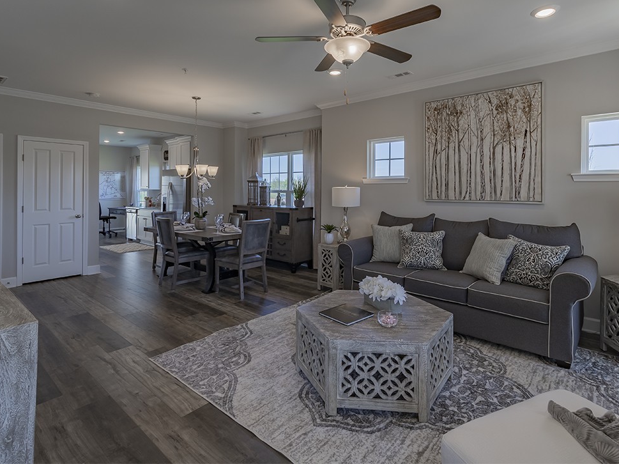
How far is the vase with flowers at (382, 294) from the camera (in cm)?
244.5
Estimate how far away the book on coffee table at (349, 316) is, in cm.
248.9
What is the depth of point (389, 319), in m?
2.307
